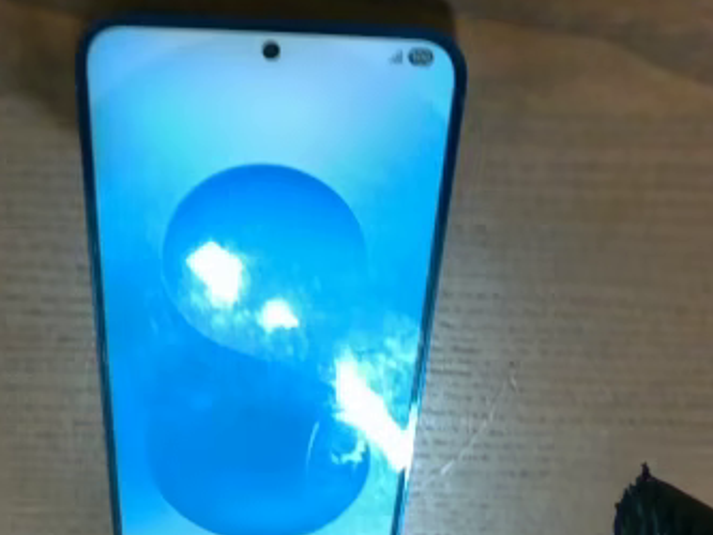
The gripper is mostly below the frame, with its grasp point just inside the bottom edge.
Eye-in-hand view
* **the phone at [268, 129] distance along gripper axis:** 6.6 centimetres
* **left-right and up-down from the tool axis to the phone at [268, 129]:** left: 0.3 centimetres and up: 3.6 centimetres
